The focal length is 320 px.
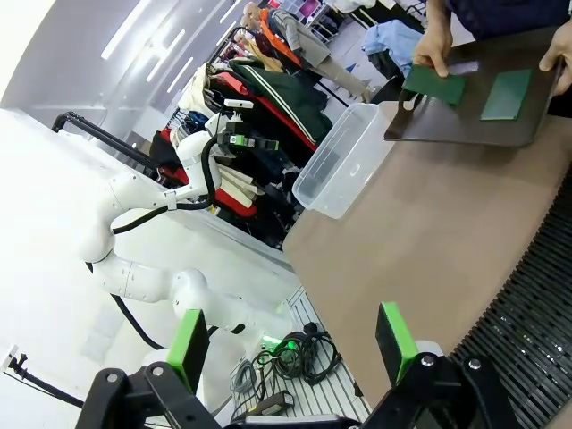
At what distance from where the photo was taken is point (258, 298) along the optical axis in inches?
84.96

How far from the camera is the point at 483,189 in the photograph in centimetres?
49.2

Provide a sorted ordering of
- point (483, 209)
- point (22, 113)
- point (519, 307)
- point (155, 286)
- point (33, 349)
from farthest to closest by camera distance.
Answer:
point (33, 349), point (22, 113), point (155, 286), point (483, 209), point (519, 307)

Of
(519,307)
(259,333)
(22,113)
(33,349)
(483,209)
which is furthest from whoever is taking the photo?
(33,349)

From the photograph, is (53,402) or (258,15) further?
(258,15)

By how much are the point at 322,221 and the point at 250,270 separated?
1246mm

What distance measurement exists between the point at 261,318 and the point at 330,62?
9.809 ft

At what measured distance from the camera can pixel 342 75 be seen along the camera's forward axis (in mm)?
3198

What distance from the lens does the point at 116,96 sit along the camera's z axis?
3.760m

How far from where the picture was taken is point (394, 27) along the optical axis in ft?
5.477

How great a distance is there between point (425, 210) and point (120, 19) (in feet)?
10.196

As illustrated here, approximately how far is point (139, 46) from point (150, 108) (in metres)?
2.903

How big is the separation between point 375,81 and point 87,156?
289.7cm

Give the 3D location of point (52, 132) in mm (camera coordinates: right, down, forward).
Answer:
(-1564, -589, 1687)

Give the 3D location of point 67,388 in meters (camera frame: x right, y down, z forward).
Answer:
(-1.890, 1.440, 2.040)

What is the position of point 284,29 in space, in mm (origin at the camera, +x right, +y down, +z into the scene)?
(-23, -1932, 2850)

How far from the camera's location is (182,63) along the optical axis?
588.3cm

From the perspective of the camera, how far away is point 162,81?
5.786 metres

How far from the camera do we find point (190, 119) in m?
1.934

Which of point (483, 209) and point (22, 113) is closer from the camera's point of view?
point (483, 209)

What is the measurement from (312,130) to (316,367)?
142.6 centimetres

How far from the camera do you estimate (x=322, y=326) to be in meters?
0.899

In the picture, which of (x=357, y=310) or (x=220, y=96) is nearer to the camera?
(x=357, y=310)
